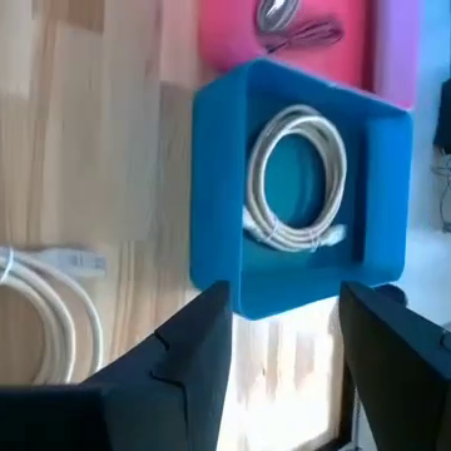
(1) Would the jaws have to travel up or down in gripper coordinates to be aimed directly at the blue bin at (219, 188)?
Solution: down
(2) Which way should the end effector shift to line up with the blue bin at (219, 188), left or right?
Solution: left
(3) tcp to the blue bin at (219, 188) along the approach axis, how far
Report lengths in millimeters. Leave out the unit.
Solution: 194
